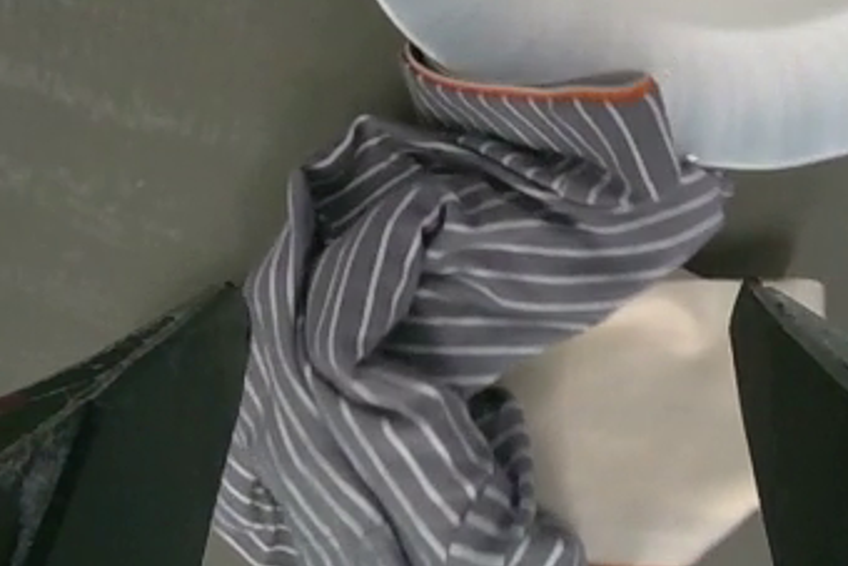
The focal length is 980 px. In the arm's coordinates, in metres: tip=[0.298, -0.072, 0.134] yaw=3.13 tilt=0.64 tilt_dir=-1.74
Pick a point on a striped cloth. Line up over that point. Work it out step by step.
Striped cloth: at (450, 248)
Going straight down, the gripper lands at: (461, 199)
Offset right in the image ≈ -0.003 m
Offset up in the image ≈ -0.010 m
Image right, in the arm's axes = (cos(yaw), sin(yaw)) = (cos(3.13), sin(3.13)) = (-1.000, 0.012)
Image up, in the arm's axes = (-sin(yaw), cos(yaw)) = (-0.012, -1.000)
Move = offset right × image right + offset up × image up = -0.003 × (-1.000, 0.012) + (-0.010) × (-0.012, -1.000) = (0.003, 0.010) m
Target = tip + move = (0.298, -0.072) + (0.003, 0.010) = (0.301, -0.062) m
Length of the move = √(0.003² + 0.010²) = 0.010 m
Lined up to begin with (within 0.02 m)? 0.010 < 0.02, so yes
